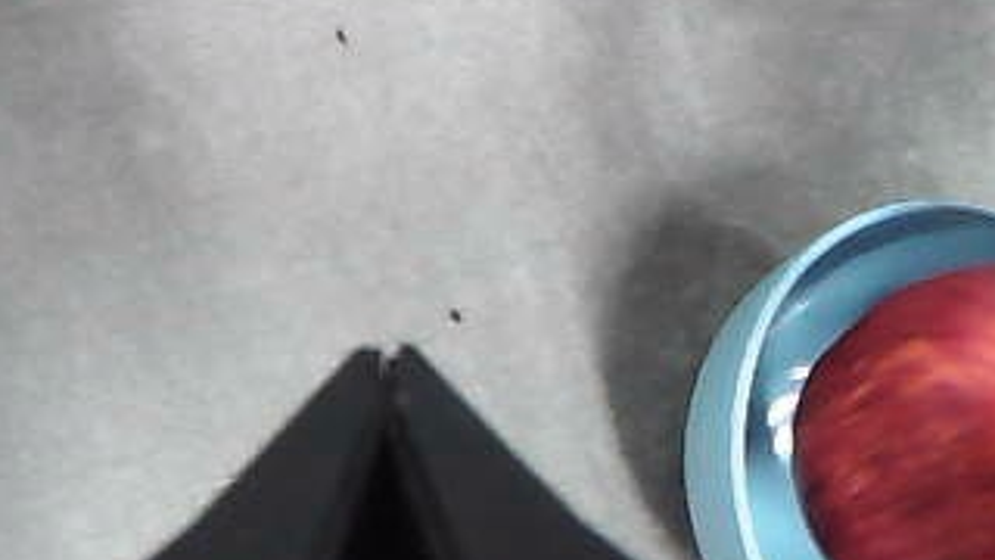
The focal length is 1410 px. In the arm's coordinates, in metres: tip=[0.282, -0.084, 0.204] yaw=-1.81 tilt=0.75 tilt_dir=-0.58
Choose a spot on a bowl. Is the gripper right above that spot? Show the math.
Bowl: at (747, 434)
Where the gripper would land: (117, 539)
Gap right in the picture ≈ 0.140 m
Gap up in the picture ≈ 0.024 m
Picture right, in the arm's axes = (cos(yaw), sin(yaw)) = (cos(-1.81), sin(-1.81)) = (-0.237, -0.972)
Picture up, in the arm's axes = (-sin(yaw), cos(yaw)) = (0.972, -0.237)
Move = gap right × picture right + gap up × picture up = 0.140 × (-0.237, -0.972) + 0.024 × (0.972, -0.237) = (-0.010, -0.142) m
New position = tip + move = (0.282, -0.084) + (-0.010, -0.142) = (0.272, -0.226) m
Distance to move = √((-0.010)² + (-0.142)²) = 0.142 m
Lined up (within 0.02 m)? 0.142 ≥ 0.02, so no
